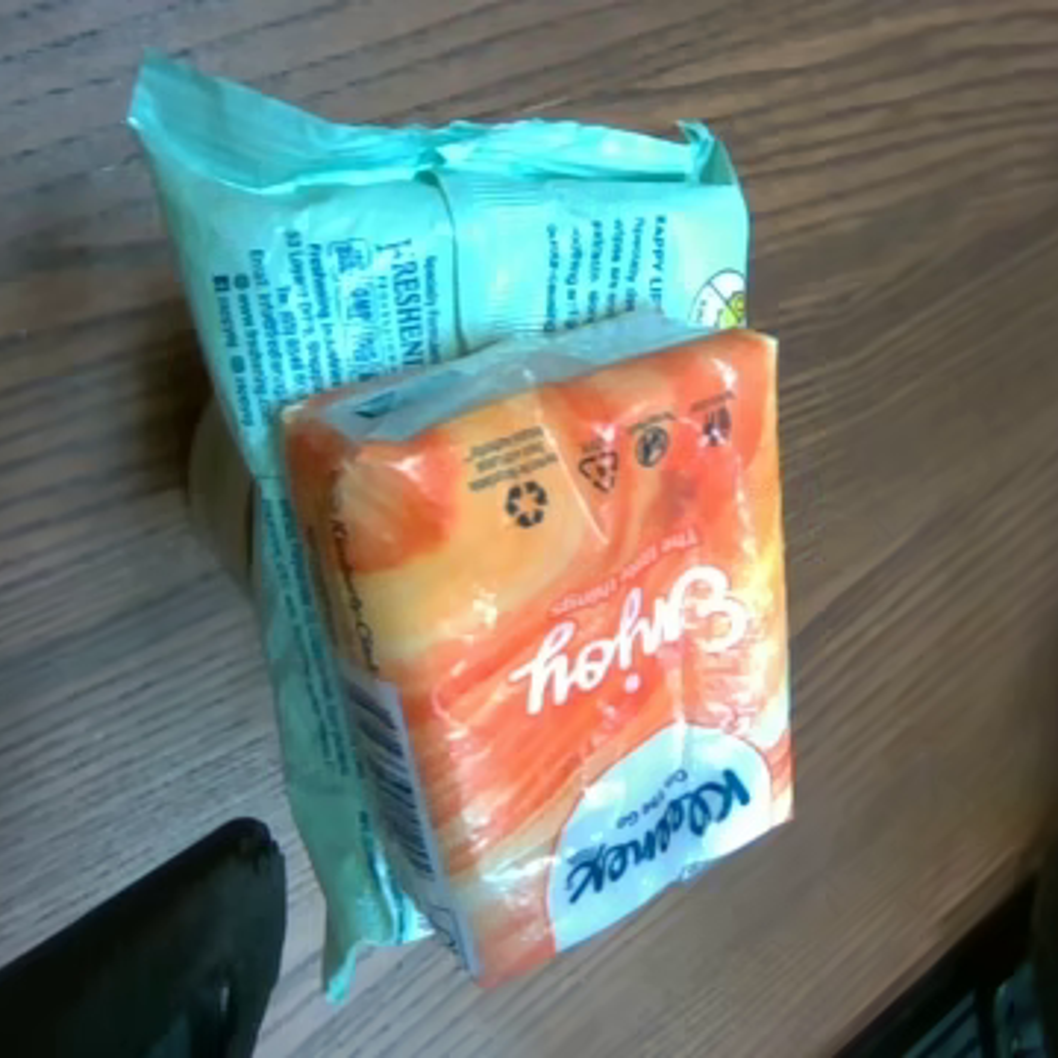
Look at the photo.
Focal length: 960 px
The depth at the packet located at x=536, y=486 is 9.7 cm.
To fit around the packet located at x=536, y=486, the fingers should spread 5.4 cm.
